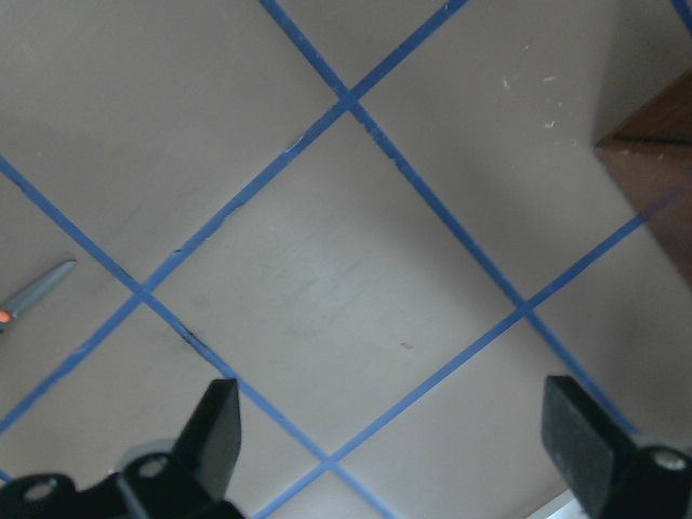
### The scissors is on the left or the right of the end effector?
Should be left.

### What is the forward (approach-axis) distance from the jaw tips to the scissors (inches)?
10.5 inches along the approach axis.

